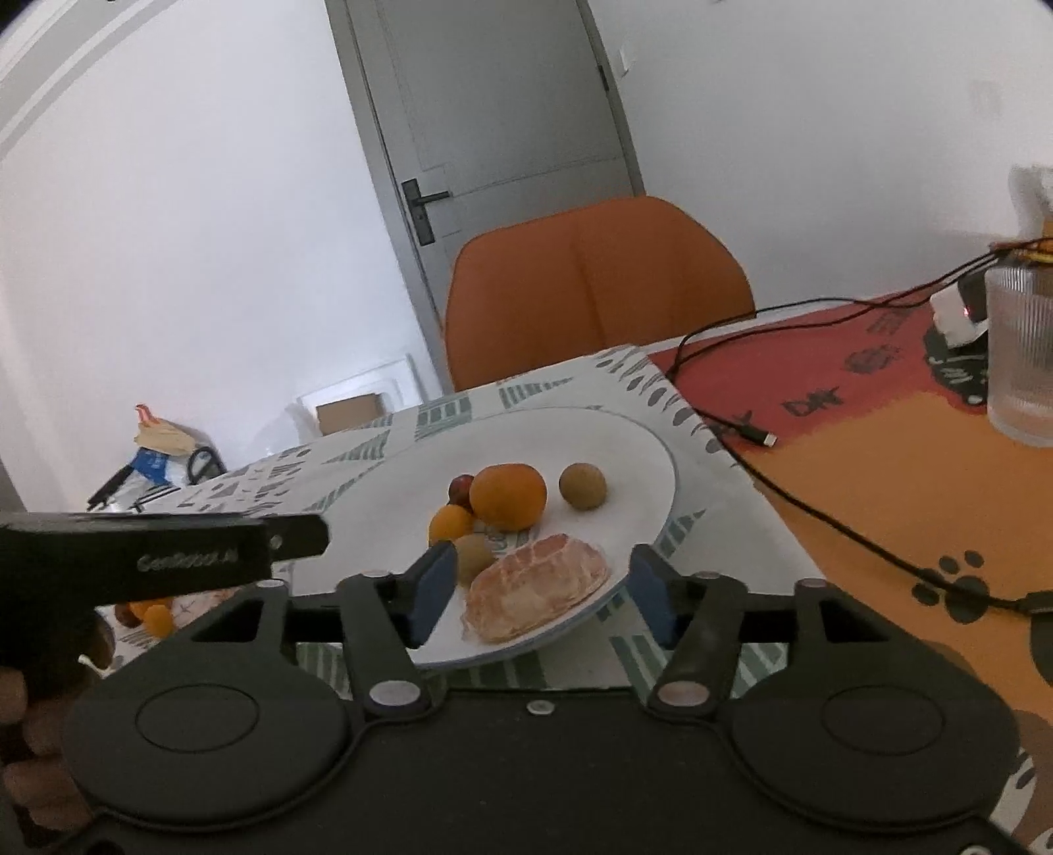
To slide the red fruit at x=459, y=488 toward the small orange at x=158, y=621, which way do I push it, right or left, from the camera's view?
Left.
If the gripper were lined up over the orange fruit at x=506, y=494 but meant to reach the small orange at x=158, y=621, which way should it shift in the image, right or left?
Left.
